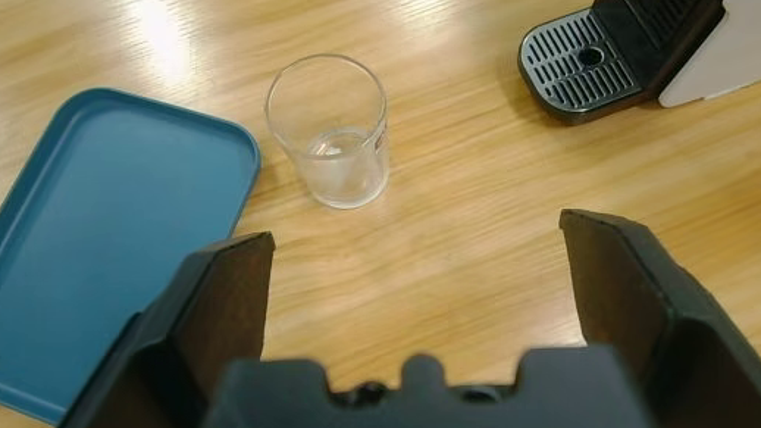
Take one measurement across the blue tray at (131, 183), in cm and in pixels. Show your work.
Physical span: about 24.3 cm
Opposite edges: (11, 407), (179, 108)
Span in pixels = sqrt((179 - 11)^2 + (407 - 108)^2) = 343 px
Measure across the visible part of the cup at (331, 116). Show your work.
Physical span: about 10.0 cm
Opposite edges: (297, 61), (379, 192)
Span in pixels = sqrt((379 - 297)^2 + (192 - 61)^2) = 155 px
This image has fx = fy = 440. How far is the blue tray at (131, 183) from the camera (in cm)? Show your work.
Depth = focal length * physical span / span in pixels = 440 * 24.3 / 343 = 31.2 cm
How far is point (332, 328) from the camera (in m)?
0.309
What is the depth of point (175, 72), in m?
0.362
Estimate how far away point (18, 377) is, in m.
0.298
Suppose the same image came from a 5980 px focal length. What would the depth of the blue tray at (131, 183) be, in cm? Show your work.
Depth = focal length * physical span / span in pixels = 5980 * 24.3 / 343 = 423.7 cm
